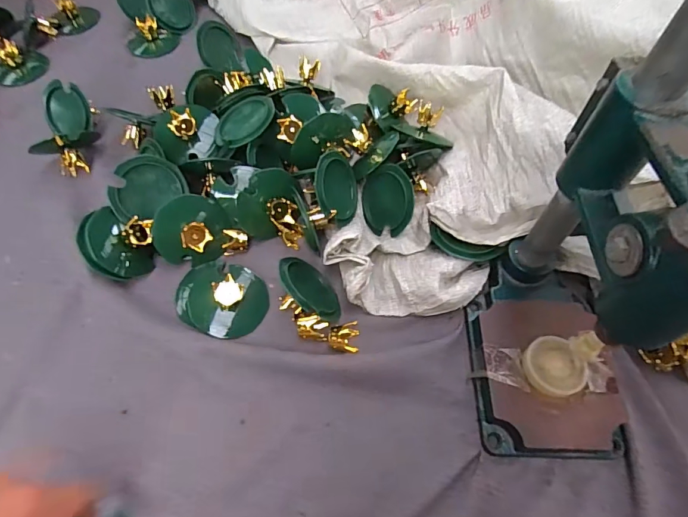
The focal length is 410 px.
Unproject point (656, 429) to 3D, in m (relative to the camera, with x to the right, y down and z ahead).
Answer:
(0.266, 0.145, 0.347)

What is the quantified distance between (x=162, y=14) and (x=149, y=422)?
578 mm

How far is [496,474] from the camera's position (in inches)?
13.08

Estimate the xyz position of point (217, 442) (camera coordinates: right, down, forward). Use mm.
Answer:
(-108, 157, 349)

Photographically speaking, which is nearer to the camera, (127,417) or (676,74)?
(676,74)

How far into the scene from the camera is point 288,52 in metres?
0.58

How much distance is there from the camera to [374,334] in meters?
0.39

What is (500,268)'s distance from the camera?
0.41 m

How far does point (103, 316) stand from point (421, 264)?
12.42 inches

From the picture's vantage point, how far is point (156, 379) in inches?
14.44

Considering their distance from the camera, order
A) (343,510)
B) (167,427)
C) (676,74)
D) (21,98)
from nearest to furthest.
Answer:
(676,74)
(343,510)
(167,427)
(21,98)

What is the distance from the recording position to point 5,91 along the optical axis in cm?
56.3

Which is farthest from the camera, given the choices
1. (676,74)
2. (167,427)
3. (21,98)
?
(21,98)

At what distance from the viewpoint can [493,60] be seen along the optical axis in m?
0.52

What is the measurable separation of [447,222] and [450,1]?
341 millimetres

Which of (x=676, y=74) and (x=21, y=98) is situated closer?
(x=676, y=74)

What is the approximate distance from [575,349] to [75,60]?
732 millimetres

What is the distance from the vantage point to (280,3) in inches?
23.11

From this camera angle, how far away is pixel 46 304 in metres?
0.41

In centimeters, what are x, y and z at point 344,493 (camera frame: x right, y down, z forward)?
(0.1, 18.9, 32.9)

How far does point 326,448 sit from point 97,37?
70.2 cm

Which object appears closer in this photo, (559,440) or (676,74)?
(676,74)

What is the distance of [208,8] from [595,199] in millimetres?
659
